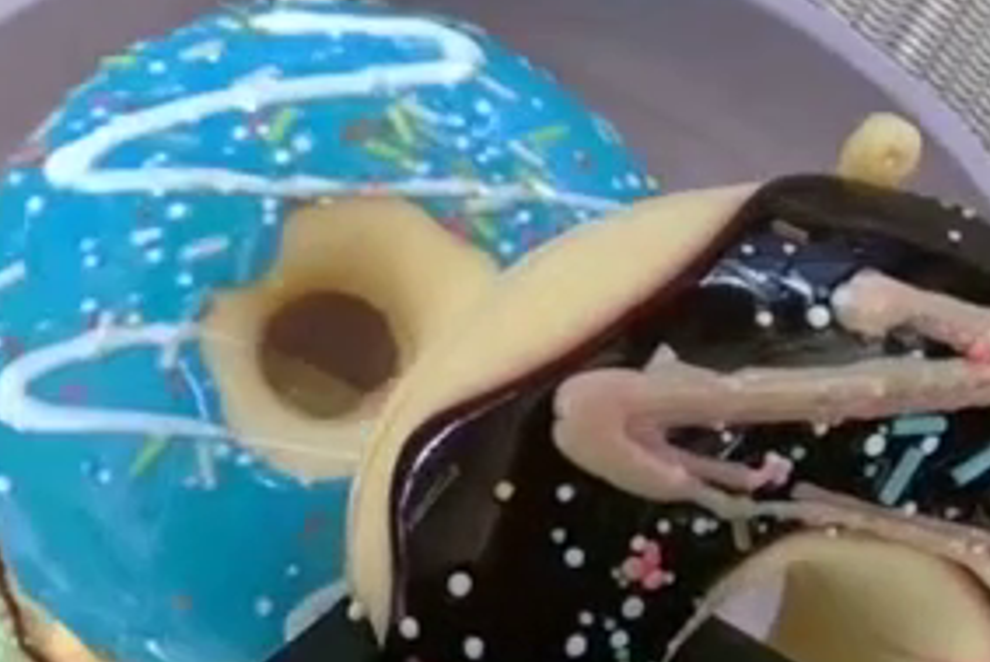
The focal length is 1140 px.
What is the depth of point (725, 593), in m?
0.09
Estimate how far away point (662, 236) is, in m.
0.09
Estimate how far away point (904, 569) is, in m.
0.09
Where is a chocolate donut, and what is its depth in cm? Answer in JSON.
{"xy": [785, 415], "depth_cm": 8.2}
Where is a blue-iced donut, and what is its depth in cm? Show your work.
Position in the image: (302, 166)
Edges: (18, 580), (450, 21)
Span in pixels = sqrt((450 - 18)**2 + (580 - 21)**2) = 706 px
Actual span ~ 7.4 cm
Depth = focal length * actual span / span in pixels = 1140 * 7.4 / 706 = 11.9 cm
